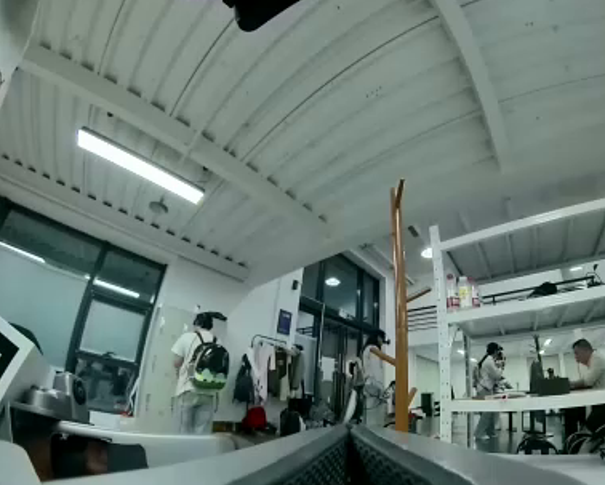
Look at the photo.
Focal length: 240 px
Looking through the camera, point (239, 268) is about 402.6 cm away.
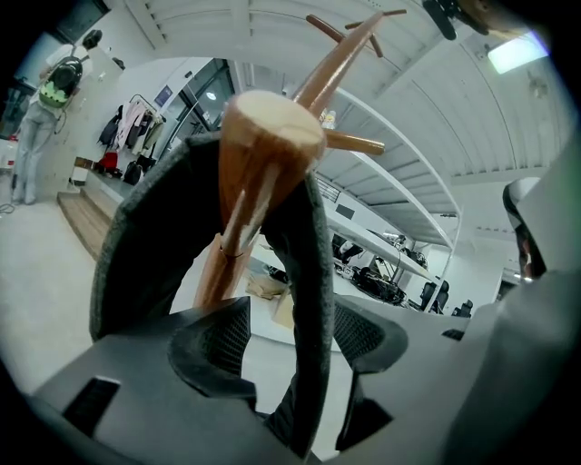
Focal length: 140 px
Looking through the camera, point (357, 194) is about 129.4 cm away.
